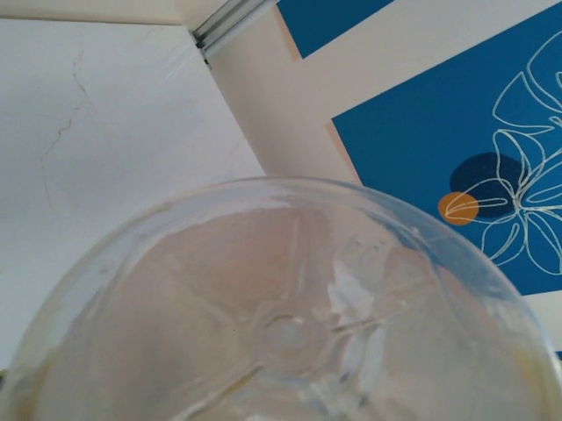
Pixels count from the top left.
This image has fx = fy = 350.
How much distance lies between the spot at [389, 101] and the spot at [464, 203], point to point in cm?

21.0 centimeters

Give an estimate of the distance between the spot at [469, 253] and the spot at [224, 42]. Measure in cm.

56.3 centimeters

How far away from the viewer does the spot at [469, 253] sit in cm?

57.4 centimeters

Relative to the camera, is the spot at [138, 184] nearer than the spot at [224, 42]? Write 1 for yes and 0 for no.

1

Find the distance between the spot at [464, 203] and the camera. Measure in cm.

56.8 centimeters

